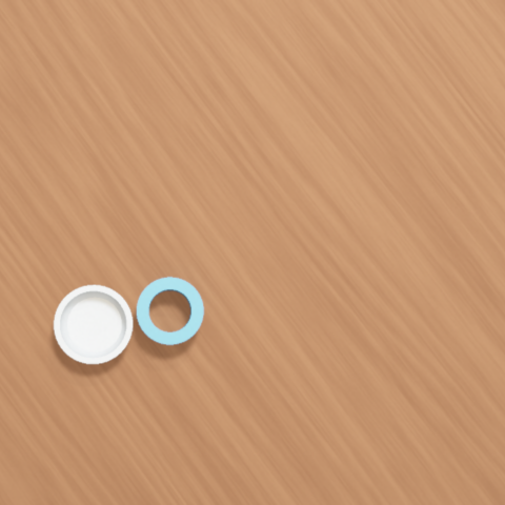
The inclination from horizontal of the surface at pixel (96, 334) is 0 degrees.
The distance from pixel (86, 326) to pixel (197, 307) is 8.5 centimetres.
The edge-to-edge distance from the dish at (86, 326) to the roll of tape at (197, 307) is 0.4 centimetres.
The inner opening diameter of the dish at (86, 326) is 5.0 centimetres.
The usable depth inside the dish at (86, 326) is 1.2 centimetres.
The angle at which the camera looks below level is 81 degrees.
